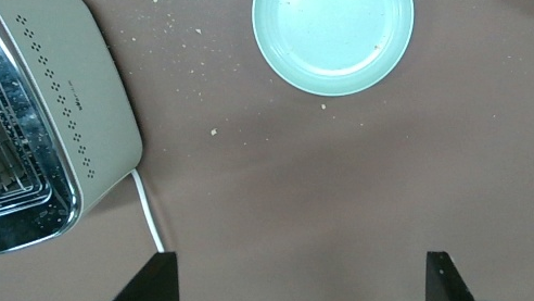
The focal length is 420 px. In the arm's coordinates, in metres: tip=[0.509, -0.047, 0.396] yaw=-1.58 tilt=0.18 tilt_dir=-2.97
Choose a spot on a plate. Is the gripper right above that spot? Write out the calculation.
Plate: pixel (332, 7)
Spot straight below the gripper: (311, 71)
Offset right in the image ≈ 0.028 m
Offset up in the image ≈ 0.080 m
Image right, in the arm's axes = (cos(yaw), sin(yaw)) = (cos(-1.58), sin(-1.58)) = (-0.009, -1.000)
Image up, in the arm's axes = (-sin(yaw), cos(yaw)) = (1.000, -0.009)
Move = offset right · image right + offset up · image up = 0.028 · (-0.009, -1.000) + 0.080 · (1.000, -0.009) = (0.080, -0.029) m
New position = tip + move = (0.509, -0.047) + (0.080, -0.029) = (0.589, -0.076) m
Distance to move = √(0.080² + (-0.029)²) = 0.085 m
Lined up (within 0.02 m)? 0.085 ≥ 0.02, so no
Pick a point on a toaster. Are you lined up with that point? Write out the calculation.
Toaster: pixel (60, 139)
Spot straight below the gripper: (311, 71)
Offset right in the image ≈ -0.232 m
Offset up in the image ≈ -0.027 m
Image right, in the arm's axes = (cos(yaw), sin(yaw)) = (cos(-1.58), sin(-1.58)) = (-0.009, -1.000)
Image up, in the arm's axes = (-sin(yaw), cos(yaw)) = (1.000, -0.009)
Move = offset right · image right + offset up · image up = -0.232 · (-0.009, -1.000) + (-0.027) · (1.000, -0.009) = (-0.025, 0.232) m
New position = tip + move = (0.509, -0.047) + (-0.025, 0.232) = (0.484, 0.185) m
Distance to move = √((-0.025)² + 0.232²) = 0.233 m
Lined up (within 0.02 m)? 0.233 ≥ 0.02, so no
